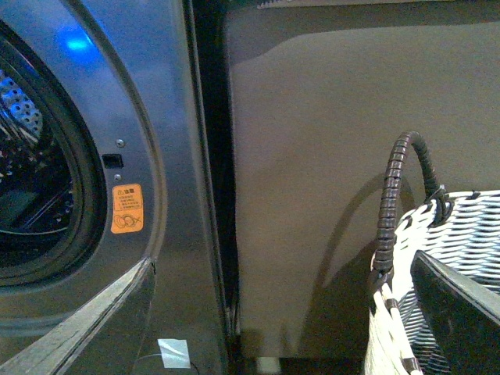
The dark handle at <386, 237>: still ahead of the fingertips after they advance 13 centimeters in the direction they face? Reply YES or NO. NO
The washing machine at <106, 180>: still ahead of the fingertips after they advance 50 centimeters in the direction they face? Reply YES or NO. NO
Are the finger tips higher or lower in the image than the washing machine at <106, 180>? The finger tips are lower in the image.
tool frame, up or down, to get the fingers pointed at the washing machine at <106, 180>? Shift down.
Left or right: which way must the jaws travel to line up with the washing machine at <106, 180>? For the washing machine at <106, 180>, it's left.
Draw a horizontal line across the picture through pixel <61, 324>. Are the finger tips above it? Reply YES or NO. YES.
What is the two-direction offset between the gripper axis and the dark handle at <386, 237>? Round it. Go 8 centimeters right and 6 centimeters down.
